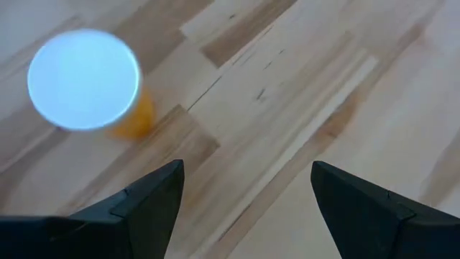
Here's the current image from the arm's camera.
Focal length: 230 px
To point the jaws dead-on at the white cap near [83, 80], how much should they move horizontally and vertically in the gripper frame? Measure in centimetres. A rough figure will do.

left: 8, then up: 4

